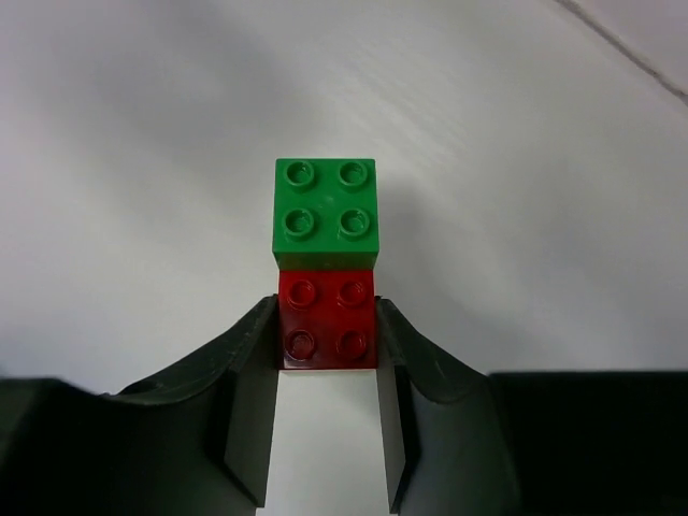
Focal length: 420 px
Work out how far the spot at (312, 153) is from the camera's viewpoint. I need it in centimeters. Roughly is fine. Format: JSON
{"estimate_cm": 21}
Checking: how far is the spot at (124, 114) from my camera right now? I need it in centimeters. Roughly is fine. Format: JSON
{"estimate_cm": 23}
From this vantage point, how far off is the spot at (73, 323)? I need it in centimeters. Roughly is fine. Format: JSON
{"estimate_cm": 24}
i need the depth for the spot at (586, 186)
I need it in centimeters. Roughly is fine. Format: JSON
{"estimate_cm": 19}
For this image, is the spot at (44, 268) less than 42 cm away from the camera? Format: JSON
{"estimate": true}
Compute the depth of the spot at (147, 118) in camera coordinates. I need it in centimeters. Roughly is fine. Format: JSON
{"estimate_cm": 22}
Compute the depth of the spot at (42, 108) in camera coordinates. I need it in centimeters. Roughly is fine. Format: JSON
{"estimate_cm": 23}
